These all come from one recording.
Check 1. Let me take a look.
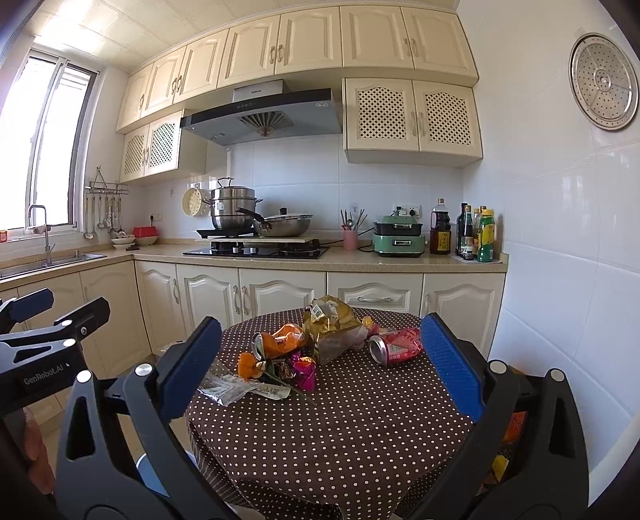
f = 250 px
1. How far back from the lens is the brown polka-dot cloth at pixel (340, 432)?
Maybe 248 mm.
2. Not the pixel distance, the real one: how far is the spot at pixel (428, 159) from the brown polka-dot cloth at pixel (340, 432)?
My estimate is 1373 mm.
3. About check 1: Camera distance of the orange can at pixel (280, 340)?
Roughly 459 mm from the viewpoint.
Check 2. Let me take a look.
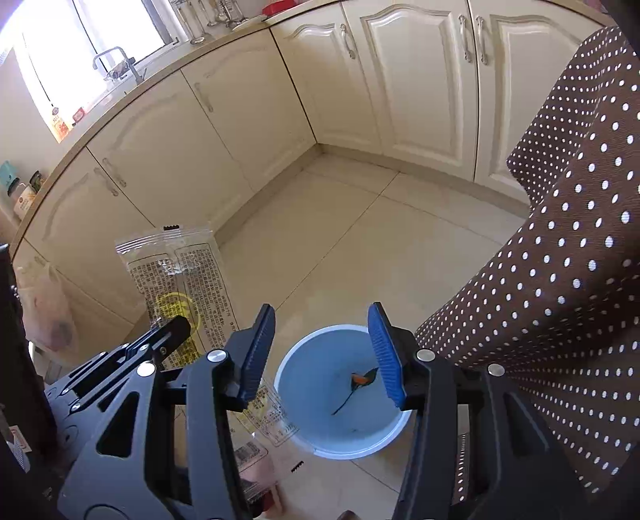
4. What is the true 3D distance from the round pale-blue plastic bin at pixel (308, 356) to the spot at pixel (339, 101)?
It's about 937 mm.
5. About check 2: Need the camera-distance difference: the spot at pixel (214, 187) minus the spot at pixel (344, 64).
The spot at pixel (214, 187) is 211 mm farther back.
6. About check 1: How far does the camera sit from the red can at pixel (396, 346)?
The depth is 395 mm.
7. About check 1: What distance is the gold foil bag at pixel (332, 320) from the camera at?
It's about 417 mm away.
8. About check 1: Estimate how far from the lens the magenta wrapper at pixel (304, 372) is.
Looks like 359 mm.
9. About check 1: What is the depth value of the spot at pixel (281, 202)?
Looks like 1592 mm.
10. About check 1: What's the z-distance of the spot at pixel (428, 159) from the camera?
It's 1254 mm away.
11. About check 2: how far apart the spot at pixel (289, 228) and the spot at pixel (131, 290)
Estimated: 746 mm.
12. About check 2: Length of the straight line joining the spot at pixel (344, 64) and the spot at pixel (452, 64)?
I'd say 409 mm.
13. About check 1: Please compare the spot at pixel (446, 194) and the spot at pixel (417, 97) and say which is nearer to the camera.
That's the spot at pixel (417, 97).
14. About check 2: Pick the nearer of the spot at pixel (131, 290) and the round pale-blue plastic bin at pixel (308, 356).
That would be the round pale-blue plastic bin at pixel (308, 356).
